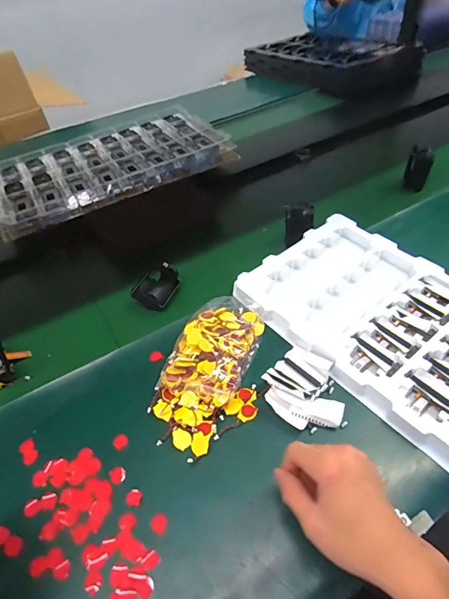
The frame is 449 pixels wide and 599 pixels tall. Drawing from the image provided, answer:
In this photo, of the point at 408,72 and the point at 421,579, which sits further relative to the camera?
the point at 408,72

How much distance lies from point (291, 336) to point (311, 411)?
113mm

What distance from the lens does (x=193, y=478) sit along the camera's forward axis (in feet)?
1.324

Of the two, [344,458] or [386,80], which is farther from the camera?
[386,80]

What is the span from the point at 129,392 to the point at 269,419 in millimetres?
174

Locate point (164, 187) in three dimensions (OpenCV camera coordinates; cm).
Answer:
(-12.2, -22.7, 77.2)

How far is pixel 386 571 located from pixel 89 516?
0.910 ft

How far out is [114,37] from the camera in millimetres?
2130

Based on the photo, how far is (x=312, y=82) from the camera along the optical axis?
4.075 feet

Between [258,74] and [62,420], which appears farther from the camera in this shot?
[258,74]

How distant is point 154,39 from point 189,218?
2059 mm

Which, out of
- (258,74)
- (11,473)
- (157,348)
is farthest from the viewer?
(258,74)

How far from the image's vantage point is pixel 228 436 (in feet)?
1.414

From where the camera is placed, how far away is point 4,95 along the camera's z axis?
43.18 inches

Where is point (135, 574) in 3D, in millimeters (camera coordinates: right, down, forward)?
(-82, 253, 352)

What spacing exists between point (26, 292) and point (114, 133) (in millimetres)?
482

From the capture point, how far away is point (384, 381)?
1.468ft

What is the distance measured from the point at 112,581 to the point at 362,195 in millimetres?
730

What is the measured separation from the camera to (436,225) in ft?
2.134

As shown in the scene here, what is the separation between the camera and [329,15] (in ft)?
4.890

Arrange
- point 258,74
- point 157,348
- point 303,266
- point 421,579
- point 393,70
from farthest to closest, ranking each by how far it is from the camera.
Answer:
1. point 258,74
2. point 393,70
3. point 303,266
4. point 157,348
5. point 421,579

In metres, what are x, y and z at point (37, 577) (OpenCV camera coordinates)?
(-0.173, 0.257, 0.353)

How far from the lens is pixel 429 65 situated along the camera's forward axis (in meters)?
1.463
